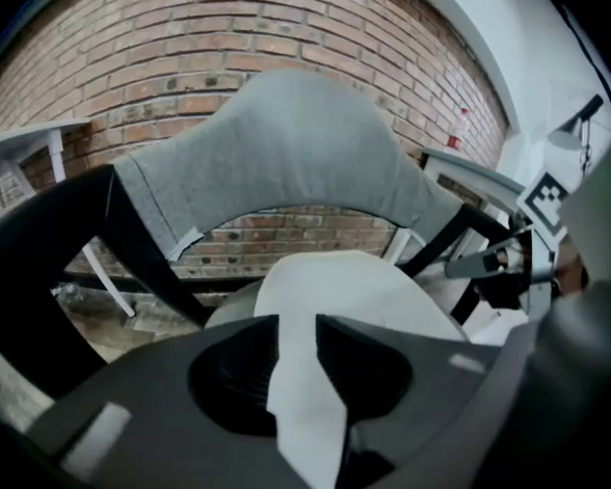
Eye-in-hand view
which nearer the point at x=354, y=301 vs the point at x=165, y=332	the point at x=354, y=301
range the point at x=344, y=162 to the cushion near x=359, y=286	23.1 cm
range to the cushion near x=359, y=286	24.9 cm
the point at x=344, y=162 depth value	28.1 cm
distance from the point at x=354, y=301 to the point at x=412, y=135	65.6 cm
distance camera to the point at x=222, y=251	54.1 cm
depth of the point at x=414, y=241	88.6 cm
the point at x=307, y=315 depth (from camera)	19.5 cm
